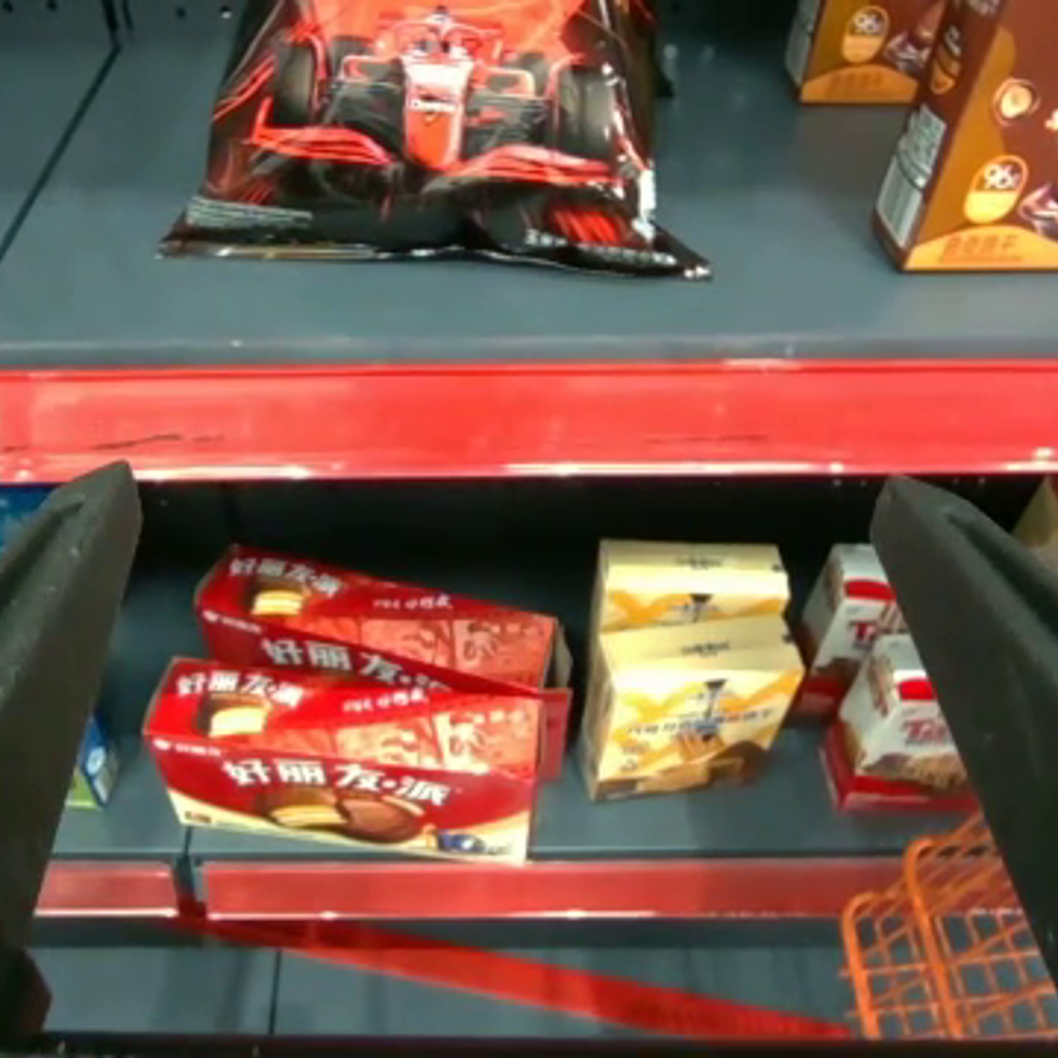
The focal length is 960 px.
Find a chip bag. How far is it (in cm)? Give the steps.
Position in the image: (433, 127)
Edges: (212, 118), (650, 138)
Span in pixels = sqrt((650 - 212)**2 + (138 - 118)**2) = 438 px
Real span ~ 16.7 cm
Distance from the camera = focal length * real span / span in pixels = 960 * 16.7 / 438 = 36.6 cm
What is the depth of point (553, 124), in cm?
34.2
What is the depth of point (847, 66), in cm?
48.5
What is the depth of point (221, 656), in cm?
66.8
